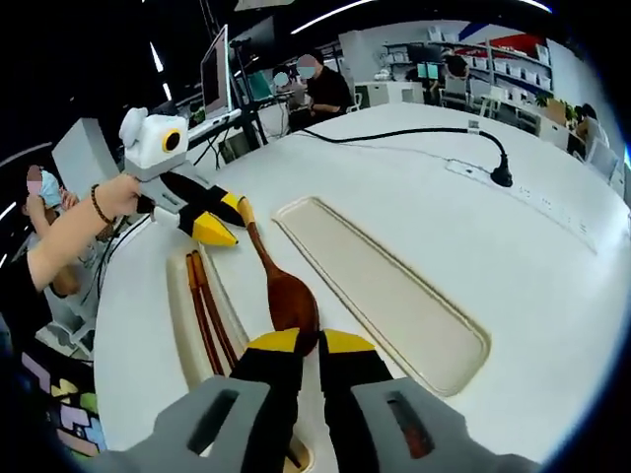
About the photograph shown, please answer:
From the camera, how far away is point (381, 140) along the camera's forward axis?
0.37 metres

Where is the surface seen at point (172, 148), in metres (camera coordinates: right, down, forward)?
(-0.160, -0.099, 0.180)

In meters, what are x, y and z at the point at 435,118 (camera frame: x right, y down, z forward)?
(0.362, -0.349, 0.468)

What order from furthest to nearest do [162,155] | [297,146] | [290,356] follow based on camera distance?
[297,146]
[162,155]
[290,356]

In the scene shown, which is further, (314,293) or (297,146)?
(297,146)

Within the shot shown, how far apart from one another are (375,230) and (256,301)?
124mm

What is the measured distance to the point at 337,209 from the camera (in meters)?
0.23

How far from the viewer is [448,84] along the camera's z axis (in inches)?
96.37

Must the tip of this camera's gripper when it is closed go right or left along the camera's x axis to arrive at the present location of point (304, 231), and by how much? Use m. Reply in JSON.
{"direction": "left", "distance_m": 0.021}

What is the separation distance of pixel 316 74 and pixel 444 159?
1.85 m

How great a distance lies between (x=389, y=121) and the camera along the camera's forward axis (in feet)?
1.58

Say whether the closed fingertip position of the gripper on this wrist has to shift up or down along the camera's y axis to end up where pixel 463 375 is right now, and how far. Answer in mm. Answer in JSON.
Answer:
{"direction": "down", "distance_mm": 29}

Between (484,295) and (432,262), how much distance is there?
0.175 feet

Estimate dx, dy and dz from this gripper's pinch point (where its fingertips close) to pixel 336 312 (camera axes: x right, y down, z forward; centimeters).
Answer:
(0.5, -0.1, 1.2)

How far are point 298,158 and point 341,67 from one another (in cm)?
554.4

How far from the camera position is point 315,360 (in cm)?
11.8

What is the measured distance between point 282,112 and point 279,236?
1.82m

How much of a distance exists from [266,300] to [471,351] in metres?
0.16

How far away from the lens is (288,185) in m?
0.30

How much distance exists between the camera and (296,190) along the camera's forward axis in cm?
28.3

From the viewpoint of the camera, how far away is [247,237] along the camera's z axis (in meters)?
0.23

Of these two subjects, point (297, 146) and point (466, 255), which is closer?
point (466, 255)

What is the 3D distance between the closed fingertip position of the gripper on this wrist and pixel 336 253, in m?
0.07

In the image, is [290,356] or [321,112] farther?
[321,112]

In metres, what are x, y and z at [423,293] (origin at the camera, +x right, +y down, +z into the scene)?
(0.079, 0.041, 0.131)

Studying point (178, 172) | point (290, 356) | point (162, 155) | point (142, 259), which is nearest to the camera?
point (290, 356)

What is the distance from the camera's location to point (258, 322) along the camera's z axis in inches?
5.72
